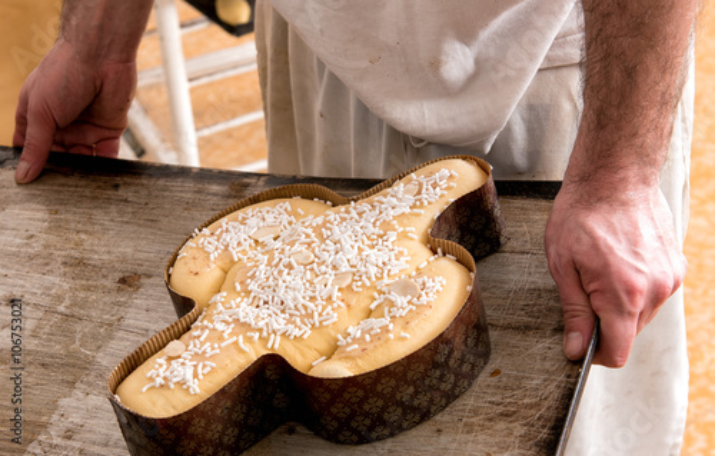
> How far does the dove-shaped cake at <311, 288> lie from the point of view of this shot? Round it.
Roughly 83 centimeters
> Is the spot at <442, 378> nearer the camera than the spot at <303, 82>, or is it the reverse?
The spot at <442, 378>
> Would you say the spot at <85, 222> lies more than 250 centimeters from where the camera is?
No
